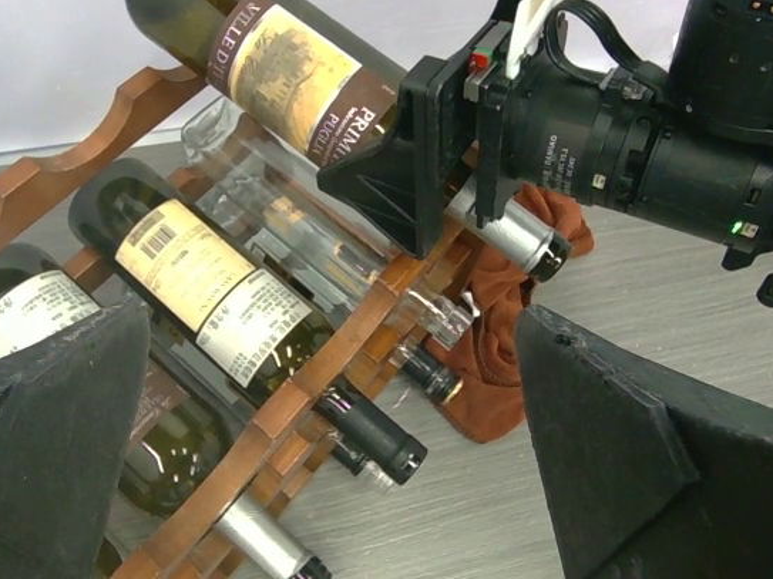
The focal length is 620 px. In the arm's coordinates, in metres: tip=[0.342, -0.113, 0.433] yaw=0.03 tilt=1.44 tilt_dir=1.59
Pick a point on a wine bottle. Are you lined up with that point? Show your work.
Wine bottle: pixel (275, 53)
Spot straight below the gripper: (315, 537)
Error right in the image ≈ -0.027 m
Error up in the image ≈ 0.194 m
Image right, in the arm's axes = (cos(yaw), sin(yaw)) = (cos(0.03), sin(0.03)) = (1.000, 0.030)
Image up, in the arm's axes = (-sin(yaw), cos(yaw)) = (-0.030, 1.000)
Move = error right × image right + error up × image up = -0.027 × (1.000, 0.030) + 0.194 × (-0.030, 1.000) = (-0.033, 0.193) m
Goal = tip + move = (0.342, -0.113) + (-0.033, 0.193) = (0.309, 0.080) m
Length of the move = √((-0.033)² + 0.193²) = 0.196 m
Lined up (within 0.02 m)? 0.196 ≥ 0.02, so no
